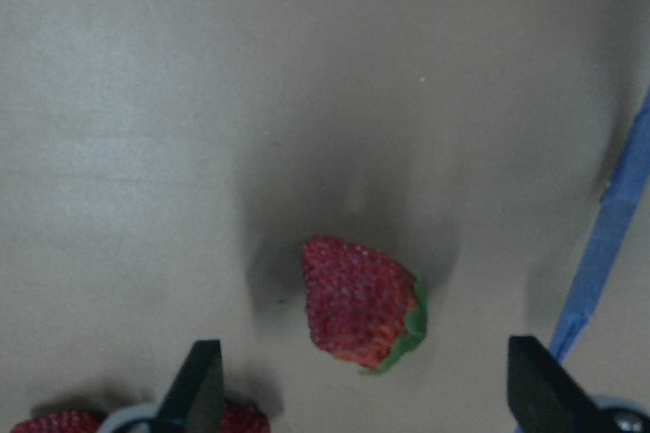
### Looking at the wrist feed, should the fingers be moved up or down to point at the strawberry near (367, 305)? Return JSON.
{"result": "up"}

### Along the viewing direction, how far away is the strawberry near (367, 305) in cm? Return JSON.
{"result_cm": 12.9}

